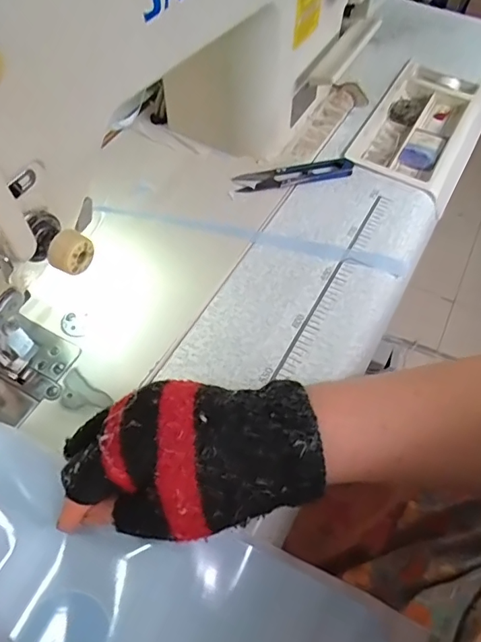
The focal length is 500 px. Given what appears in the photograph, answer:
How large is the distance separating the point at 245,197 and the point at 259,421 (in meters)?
0.237

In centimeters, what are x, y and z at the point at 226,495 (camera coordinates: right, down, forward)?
(-0.6, 8.1, 23.1)

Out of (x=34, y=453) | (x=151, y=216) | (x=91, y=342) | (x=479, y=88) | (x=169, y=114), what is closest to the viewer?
(x=34, y=453)

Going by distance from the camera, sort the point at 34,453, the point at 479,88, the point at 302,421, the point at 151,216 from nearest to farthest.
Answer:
the point at 302,421
the point at 34,453
the point at 151,216
the point at 479,88

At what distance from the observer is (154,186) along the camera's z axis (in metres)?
0.422

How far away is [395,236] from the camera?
1.341 ft

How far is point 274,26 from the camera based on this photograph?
1.169 feet

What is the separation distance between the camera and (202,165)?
1.468 feet

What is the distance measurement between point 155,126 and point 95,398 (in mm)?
277

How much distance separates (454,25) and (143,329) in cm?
50.7

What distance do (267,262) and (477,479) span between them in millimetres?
204

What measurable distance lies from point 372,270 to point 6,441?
0.281m

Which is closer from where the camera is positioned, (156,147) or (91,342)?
(91,342)

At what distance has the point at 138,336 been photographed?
354 millimetres

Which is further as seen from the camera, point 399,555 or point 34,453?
point 399,555

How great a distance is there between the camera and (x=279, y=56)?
0.381m

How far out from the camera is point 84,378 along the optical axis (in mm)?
331

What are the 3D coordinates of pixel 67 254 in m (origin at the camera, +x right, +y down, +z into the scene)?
(-0.078, -0.030, 0.226)

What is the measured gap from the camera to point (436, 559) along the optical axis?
0.400m

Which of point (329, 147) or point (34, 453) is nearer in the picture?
point (34, 453)

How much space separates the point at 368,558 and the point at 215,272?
11.22 inches

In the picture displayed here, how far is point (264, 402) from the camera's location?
25.7 cm

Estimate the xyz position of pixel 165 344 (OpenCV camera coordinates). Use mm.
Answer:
(-52, 16, 348)
